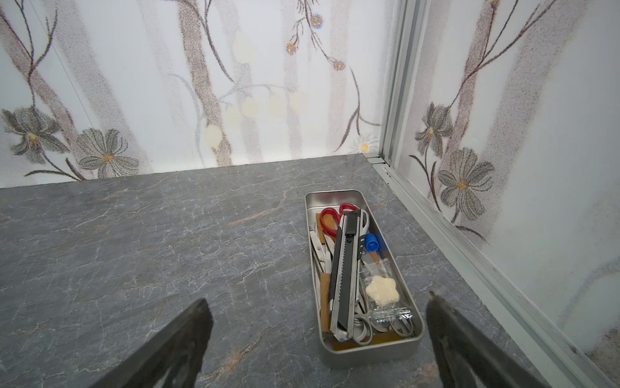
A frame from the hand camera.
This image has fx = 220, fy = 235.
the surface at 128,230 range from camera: 306 millimetres
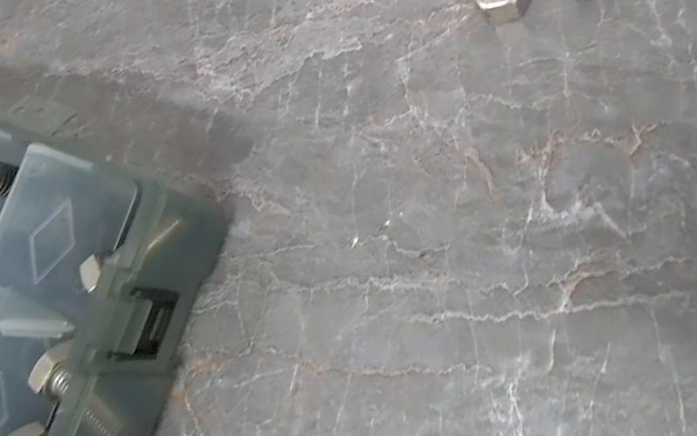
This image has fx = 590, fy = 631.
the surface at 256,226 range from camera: 276 millimetres
